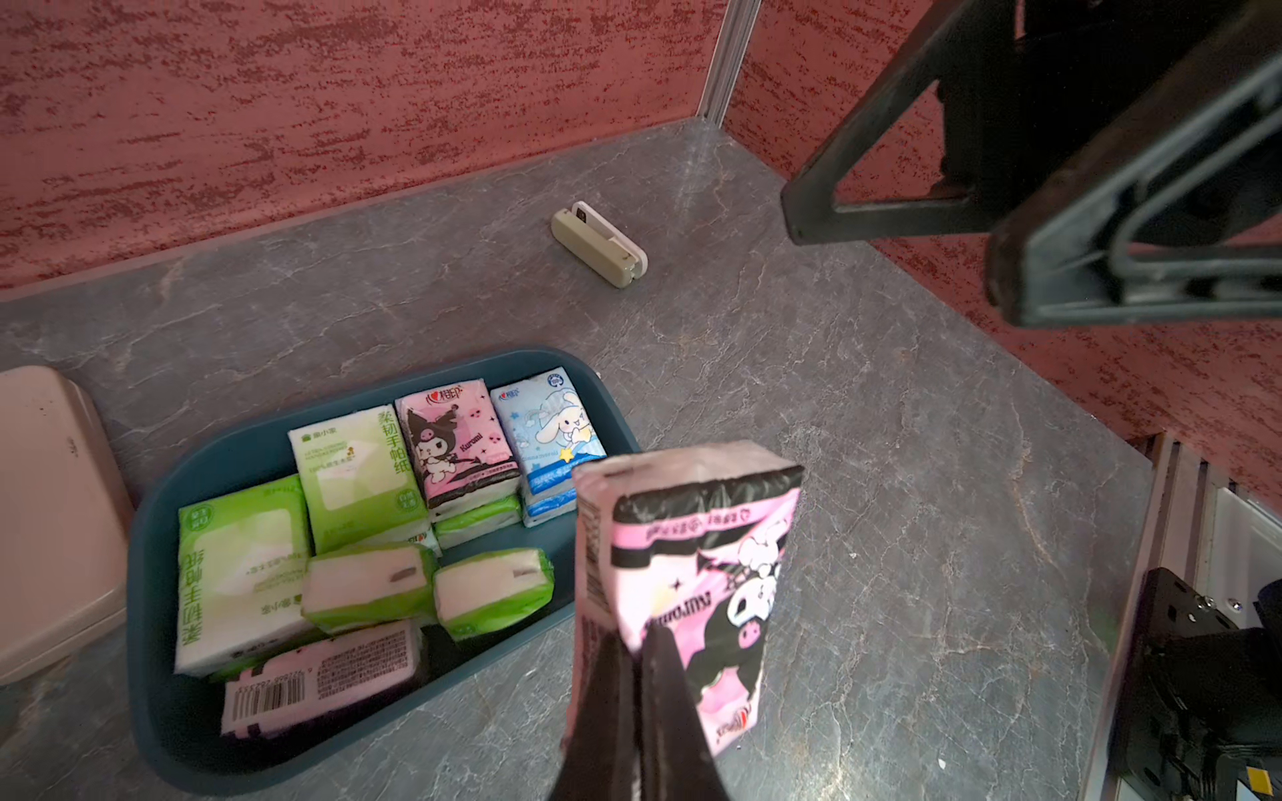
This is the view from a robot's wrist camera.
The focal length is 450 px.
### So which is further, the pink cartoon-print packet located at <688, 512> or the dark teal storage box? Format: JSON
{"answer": "dark teal storage box"}

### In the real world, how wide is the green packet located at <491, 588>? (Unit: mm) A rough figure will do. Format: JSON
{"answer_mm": 36}

